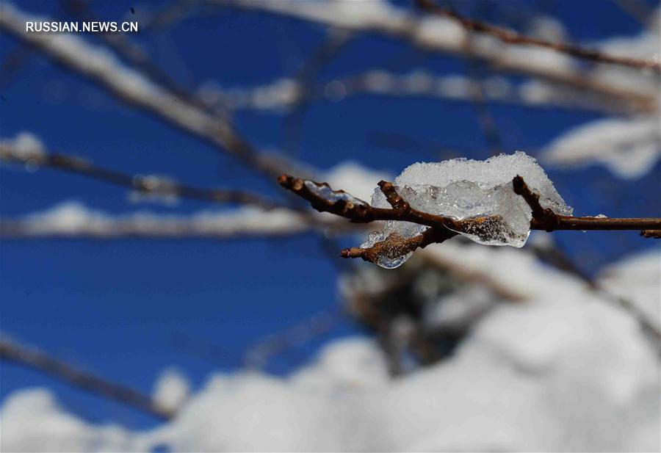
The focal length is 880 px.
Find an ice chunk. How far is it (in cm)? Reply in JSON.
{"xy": [471, 200], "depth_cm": 26.6}
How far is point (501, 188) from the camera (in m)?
0.260
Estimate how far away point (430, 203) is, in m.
0.267
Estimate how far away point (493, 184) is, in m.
0.264
